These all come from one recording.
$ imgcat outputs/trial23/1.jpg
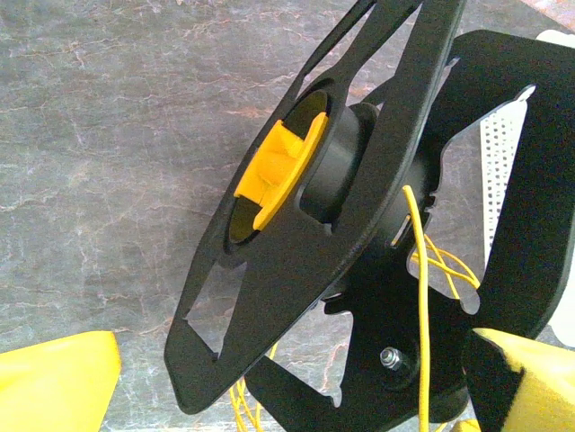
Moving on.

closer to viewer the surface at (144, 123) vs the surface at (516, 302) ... the surface at (516, 302)
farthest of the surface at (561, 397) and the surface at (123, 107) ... the surface at (123, 107)
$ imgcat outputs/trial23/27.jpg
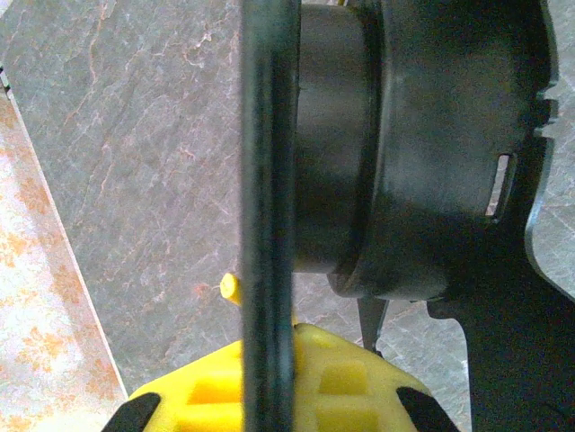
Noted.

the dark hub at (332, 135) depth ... 3.6 inches
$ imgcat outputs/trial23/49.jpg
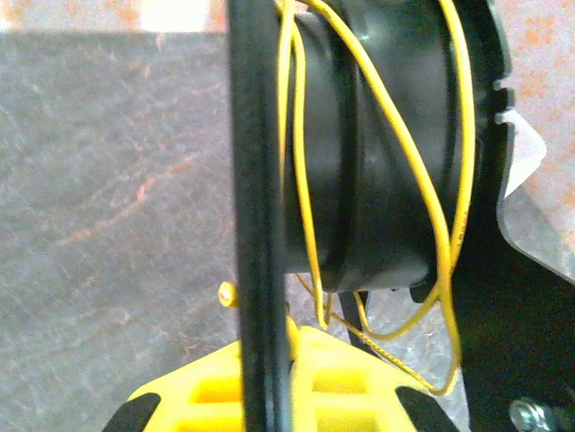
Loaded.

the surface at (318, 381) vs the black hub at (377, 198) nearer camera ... the surface at (318, 381)
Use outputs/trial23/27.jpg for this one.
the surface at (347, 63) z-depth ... 3.6 inches
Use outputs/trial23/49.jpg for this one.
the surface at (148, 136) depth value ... 17.6 inches
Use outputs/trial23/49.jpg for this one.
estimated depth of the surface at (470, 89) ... 3.6 inches
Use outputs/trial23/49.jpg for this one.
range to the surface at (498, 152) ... 3.8 inches
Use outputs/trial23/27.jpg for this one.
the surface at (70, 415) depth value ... 17.4 inches
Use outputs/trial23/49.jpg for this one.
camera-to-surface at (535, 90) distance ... 26.1 inches
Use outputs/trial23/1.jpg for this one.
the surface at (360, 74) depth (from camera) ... 16.3 inches
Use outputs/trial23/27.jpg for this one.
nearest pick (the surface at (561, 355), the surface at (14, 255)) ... the surface at (561, 355)
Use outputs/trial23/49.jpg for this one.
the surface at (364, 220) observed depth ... 3.9 inches
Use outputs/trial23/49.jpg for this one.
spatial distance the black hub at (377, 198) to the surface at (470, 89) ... 1.4 inches
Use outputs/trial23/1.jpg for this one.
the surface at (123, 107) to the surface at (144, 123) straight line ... 0.9 inches
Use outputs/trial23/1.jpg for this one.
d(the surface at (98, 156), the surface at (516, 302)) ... 11.9 inches
